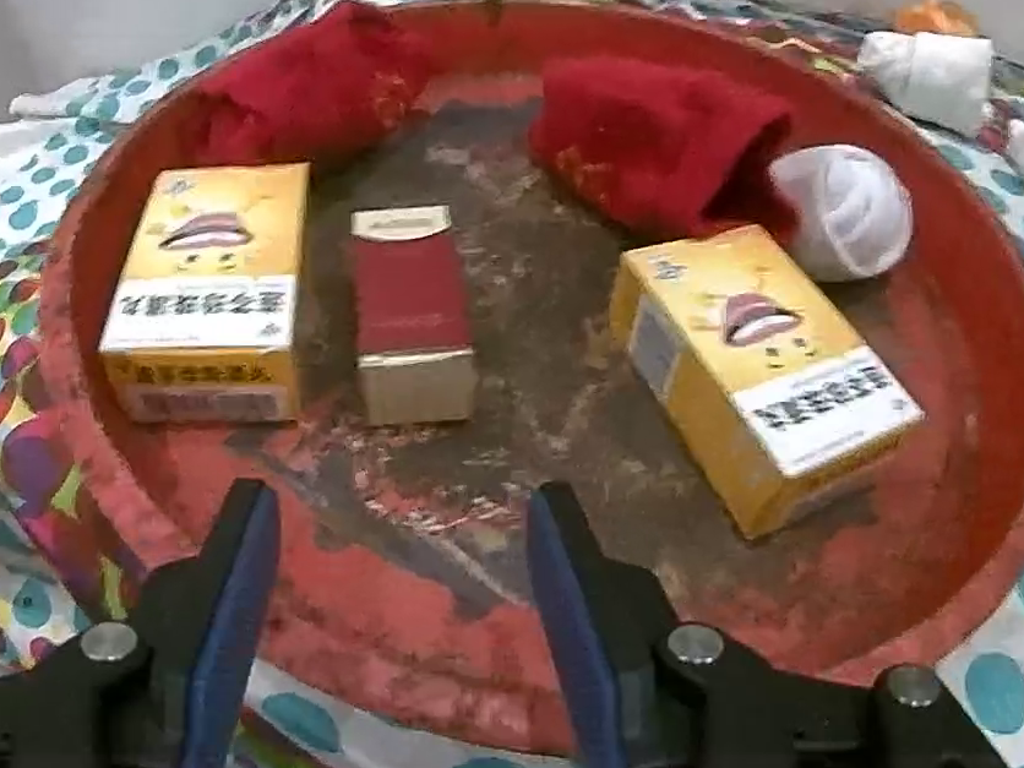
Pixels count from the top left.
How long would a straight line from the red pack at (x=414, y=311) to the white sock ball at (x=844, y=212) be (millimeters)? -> 146 mm
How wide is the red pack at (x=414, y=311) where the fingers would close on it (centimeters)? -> 2.8 cm
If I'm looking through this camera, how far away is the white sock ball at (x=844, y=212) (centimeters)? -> 21.5 cm
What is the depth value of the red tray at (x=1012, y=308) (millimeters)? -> 191 mm
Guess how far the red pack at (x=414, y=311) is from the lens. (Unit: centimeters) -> 19.6 cm
